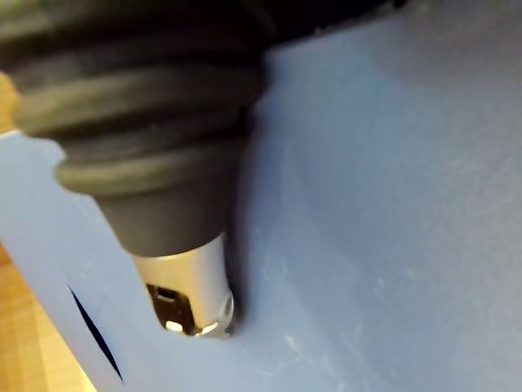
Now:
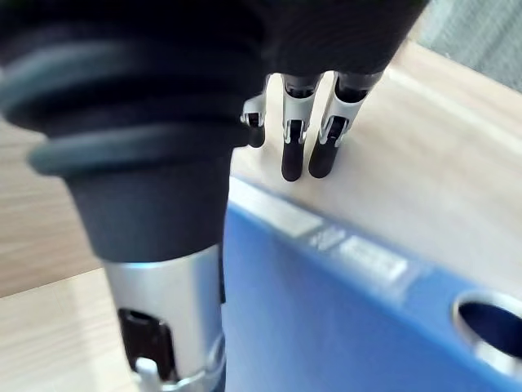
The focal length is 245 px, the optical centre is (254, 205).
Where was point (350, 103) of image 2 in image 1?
moved
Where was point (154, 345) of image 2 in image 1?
on the gripper
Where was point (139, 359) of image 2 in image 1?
on the gripper
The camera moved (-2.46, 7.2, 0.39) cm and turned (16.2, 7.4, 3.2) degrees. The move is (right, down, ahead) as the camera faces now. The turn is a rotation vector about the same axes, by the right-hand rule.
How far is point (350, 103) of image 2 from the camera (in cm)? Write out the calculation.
Match in image 1: it moved, so can't triangulate
Estimated depth ≈ 12.7 cm
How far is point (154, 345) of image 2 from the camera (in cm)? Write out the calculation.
Match in image 1: it moves with the camera, so can't triangulate
Estimated depth ≈ 7.0 cm
